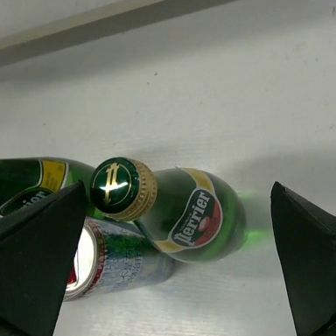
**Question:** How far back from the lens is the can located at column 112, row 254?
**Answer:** 217 millimetres

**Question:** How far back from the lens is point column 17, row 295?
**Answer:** 96 millimetres

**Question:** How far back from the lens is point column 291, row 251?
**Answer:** 115 millimetres

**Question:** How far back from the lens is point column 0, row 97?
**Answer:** 457 millimetres

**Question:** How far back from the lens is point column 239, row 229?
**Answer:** 249 millimetres

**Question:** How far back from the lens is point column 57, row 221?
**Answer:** 121 millimetres

